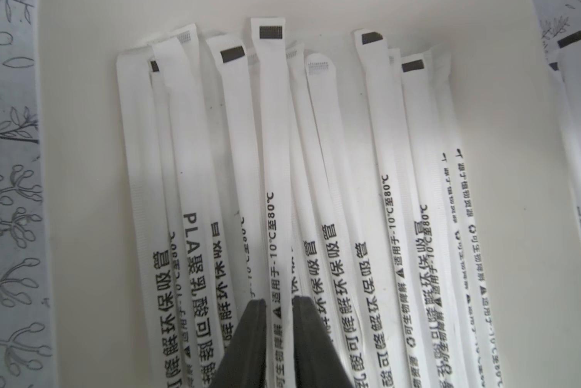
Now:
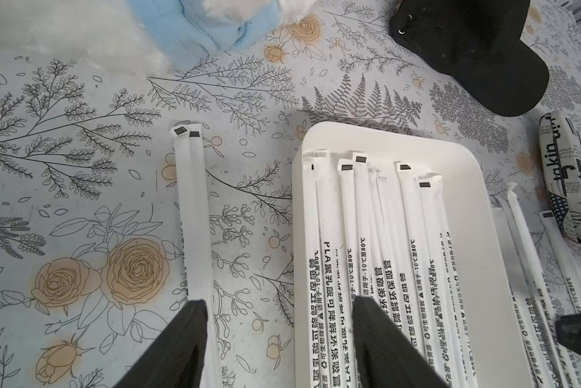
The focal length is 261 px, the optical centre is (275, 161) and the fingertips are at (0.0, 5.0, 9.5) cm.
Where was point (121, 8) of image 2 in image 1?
out of view
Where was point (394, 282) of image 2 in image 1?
[344, 262]
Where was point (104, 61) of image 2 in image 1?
out of view
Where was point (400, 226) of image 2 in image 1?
[359, 154]
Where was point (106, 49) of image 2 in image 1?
out of view
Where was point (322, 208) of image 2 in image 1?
[179, 149]
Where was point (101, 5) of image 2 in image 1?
out of view
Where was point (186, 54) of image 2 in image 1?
out of view
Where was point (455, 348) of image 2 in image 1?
[467, 349]
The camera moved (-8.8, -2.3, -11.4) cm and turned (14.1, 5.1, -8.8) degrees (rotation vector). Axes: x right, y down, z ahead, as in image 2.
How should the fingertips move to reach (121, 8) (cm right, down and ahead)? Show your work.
Match in image 1: out of view, so can't triangulate
Depth: about 13.8 cm
Right of the camera: about -8.2 cm
Down from the camera: about -7.6 cm
From the fingertips = (right, down, depth) - fingertips = (-8.2, -7.6, 13.8) - (0.0, 5.0, 9.5) = (-8.2, -12.6, 4.3) cm
Is that point where the fingertips would close? no
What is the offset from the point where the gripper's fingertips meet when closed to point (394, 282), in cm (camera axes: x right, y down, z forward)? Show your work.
Match in image 1: (344, 262)
Lens distortion: small
Without the rotation = (344, 262) rotated by (-14.1, -5.1, 8.8) degrees = (304, 352)
Shift in x = 304 - 394 = -90 px
Pixels from centre = 304 - 275 = 29 px
Depth = (focal length * move right - pixels from centre * move ahead) / shift = (261 * (-8.8) - 29 * (-11.4)) / (-90) = (-2296.8 - (-330.6)) / (-90) = -1966.2 / (-90) = 21.8 cm
Right of the camera: about 10.0 cm
Down from the camera: about 9.5 cm
From the fingertips = (right, down, depth) - fingertips = (10.0, 9.5, 21.8) - (0.0, 5.0, 9.5) = (10.0, 4.5, 12.3) cm
Is that point where the fingertips would close? no
